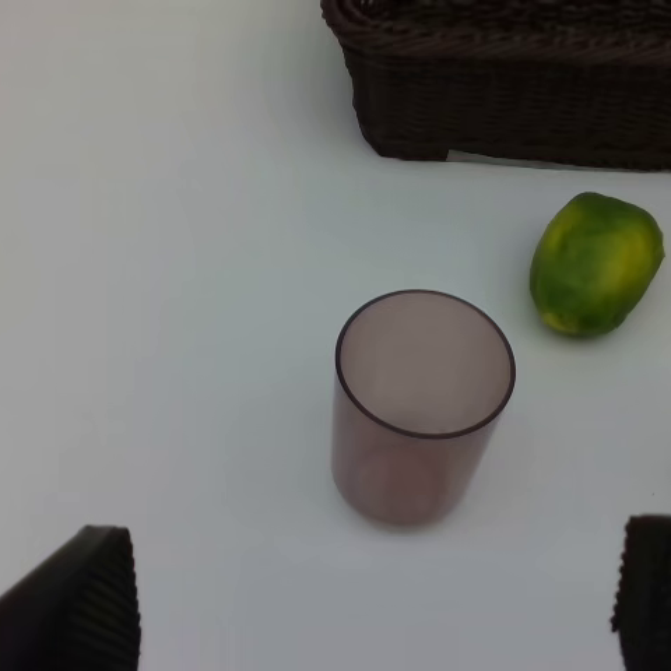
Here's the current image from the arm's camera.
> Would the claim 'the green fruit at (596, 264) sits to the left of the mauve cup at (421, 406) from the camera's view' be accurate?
no
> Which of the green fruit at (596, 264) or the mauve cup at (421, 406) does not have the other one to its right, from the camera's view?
the green fruit
